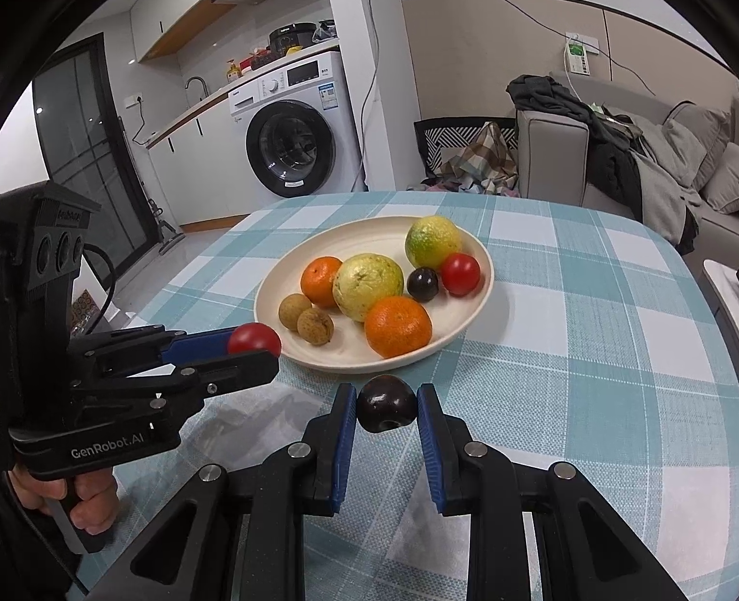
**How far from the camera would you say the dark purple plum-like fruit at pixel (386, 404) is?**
0.112 m

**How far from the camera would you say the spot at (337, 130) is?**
1.057 m

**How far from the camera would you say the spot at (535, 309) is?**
0.207 m

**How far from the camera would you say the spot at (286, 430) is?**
0.172 m

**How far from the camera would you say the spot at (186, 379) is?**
0.105 m

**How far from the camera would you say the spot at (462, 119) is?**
1.270 m

